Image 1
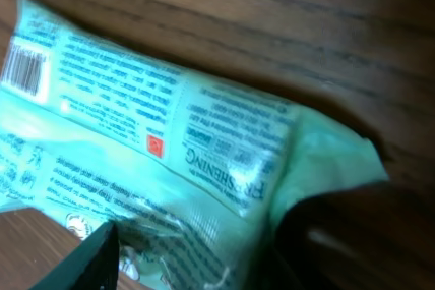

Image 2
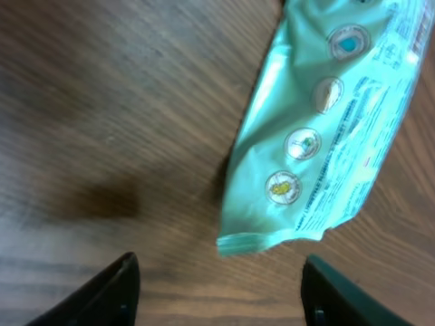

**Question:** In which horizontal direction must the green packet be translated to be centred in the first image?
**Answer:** right

